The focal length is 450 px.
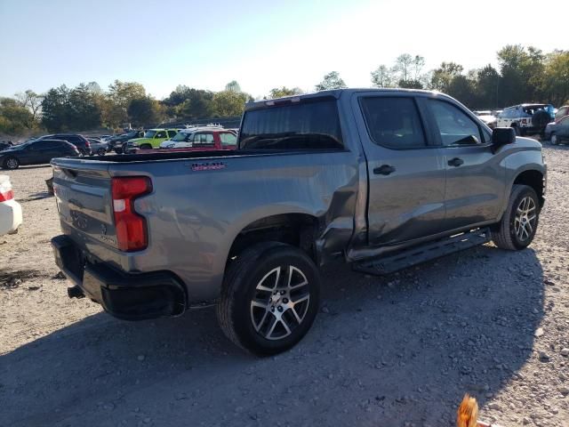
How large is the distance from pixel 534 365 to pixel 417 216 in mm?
1597

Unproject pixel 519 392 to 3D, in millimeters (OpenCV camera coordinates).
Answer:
(1476, 1124, 2830)

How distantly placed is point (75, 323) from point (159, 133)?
23.7m

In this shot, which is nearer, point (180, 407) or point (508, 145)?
point (180, 407)

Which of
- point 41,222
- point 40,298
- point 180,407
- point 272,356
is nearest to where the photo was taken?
point 180,407

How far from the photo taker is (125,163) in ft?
9.18

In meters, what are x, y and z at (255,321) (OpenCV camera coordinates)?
(-0.21, 0.79, 3.30)

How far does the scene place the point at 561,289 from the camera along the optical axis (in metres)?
4.36

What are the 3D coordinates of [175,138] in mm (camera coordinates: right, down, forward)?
(-4537, -3129, 18781)

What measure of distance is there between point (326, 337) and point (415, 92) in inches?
99.9

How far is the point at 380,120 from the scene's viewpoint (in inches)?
162

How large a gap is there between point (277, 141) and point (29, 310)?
9.78 ft

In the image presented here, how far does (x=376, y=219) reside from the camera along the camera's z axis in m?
3.92

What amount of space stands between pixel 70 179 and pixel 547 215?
23.5 feet

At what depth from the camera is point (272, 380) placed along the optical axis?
10.2ft

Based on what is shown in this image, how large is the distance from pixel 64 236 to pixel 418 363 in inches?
117

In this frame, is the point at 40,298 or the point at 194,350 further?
the point at 40,298

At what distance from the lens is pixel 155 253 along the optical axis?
2826 mm

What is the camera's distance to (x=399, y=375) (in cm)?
306

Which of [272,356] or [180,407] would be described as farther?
[272,356]

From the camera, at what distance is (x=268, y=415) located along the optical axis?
2719 mm

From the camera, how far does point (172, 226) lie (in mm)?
2838

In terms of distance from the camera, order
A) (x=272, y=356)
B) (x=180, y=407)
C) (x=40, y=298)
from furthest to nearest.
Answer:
(x=40, y=298) → (x=272, y=356) → (x=180, y=407)
